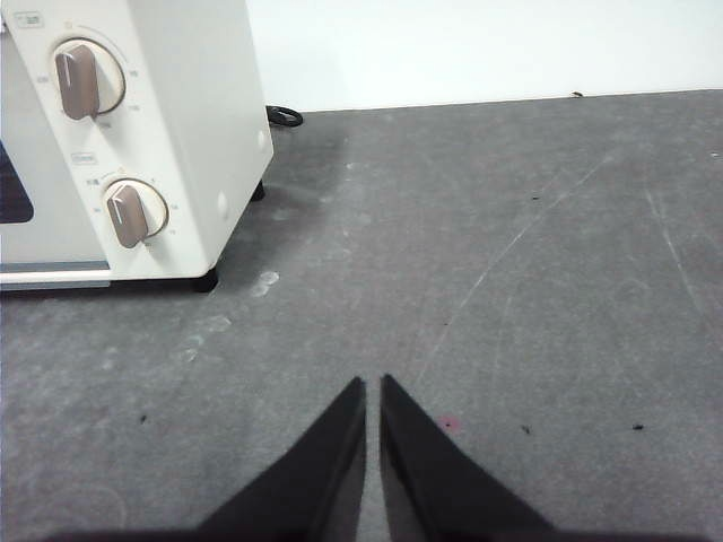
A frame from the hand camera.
Measured in 3D, the distance from the surface at (547, 407) to the surface at (488, 427) is 1.3 inches.
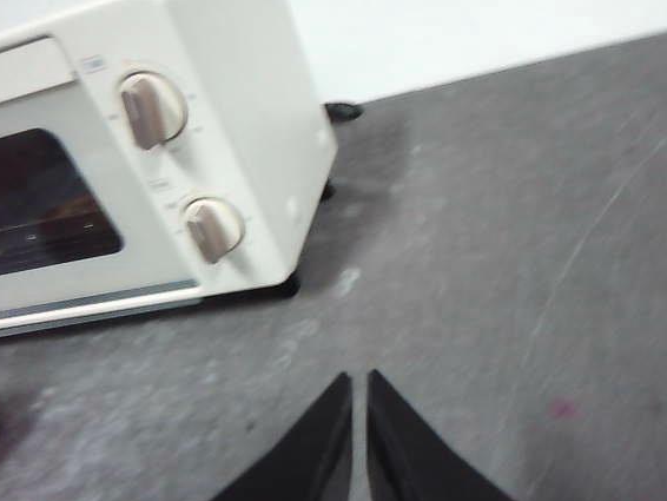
Measured in 3D, the distance from the surface at (183, 355) to the surface at (513, 228) is 9.4 inches.
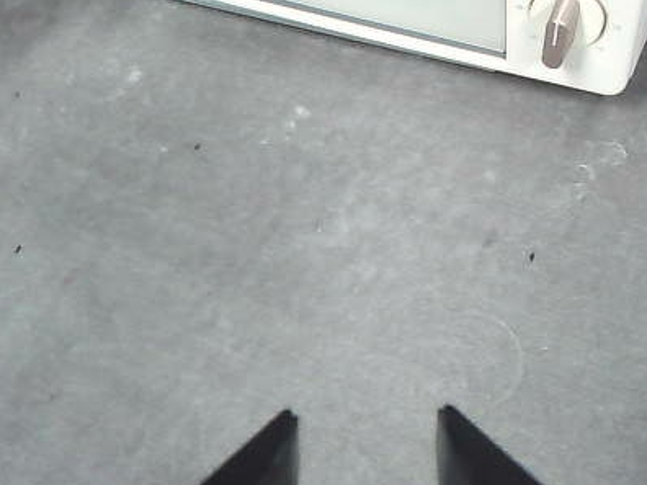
Measured in 3D, the distance from the surface at (446, 342) to the surface at (502, 67) is 6.1 inches.
